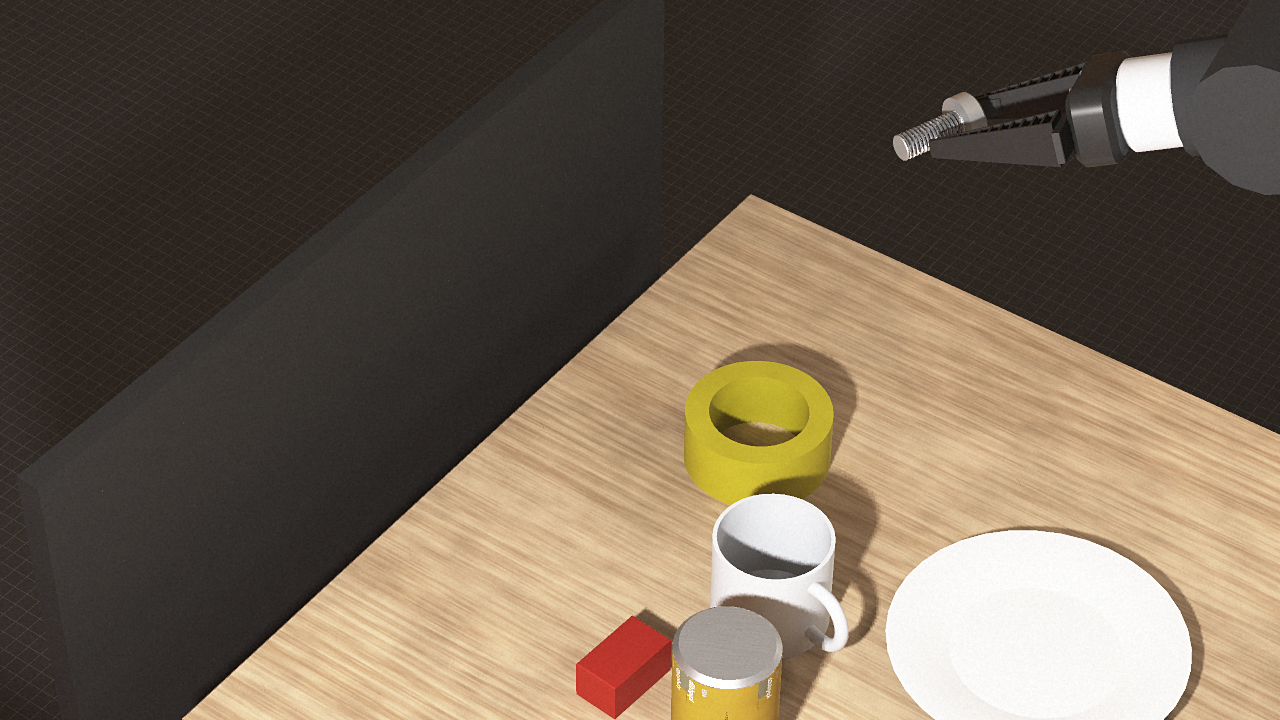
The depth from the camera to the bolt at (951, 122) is 2.14m.
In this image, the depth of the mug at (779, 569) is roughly 2.22m.
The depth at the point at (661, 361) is 2.39m.
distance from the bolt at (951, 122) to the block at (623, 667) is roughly 0.45m
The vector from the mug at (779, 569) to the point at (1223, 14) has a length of 2.30m.
